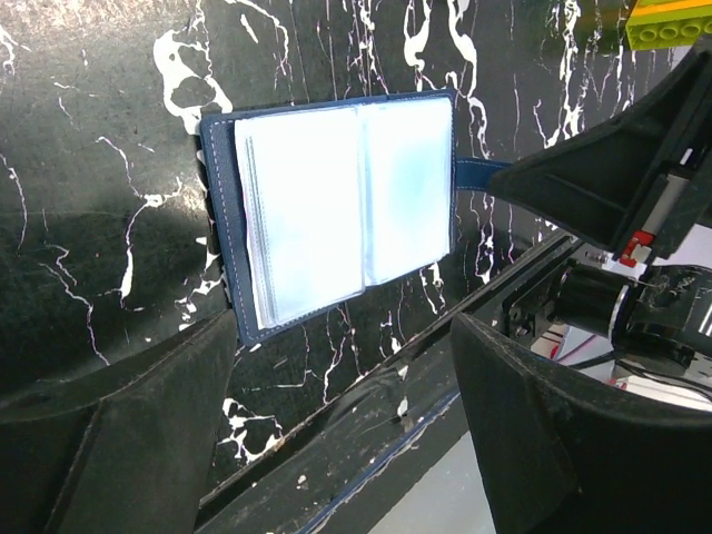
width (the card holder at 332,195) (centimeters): 9.7
